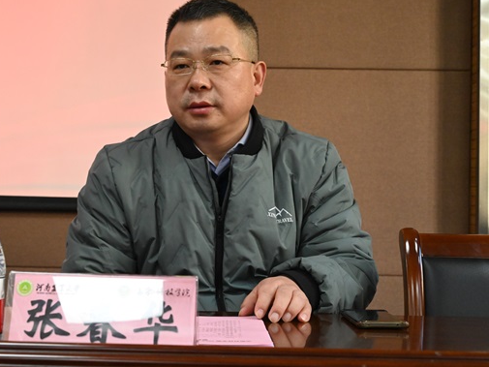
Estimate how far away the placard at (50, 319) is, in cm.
93.5
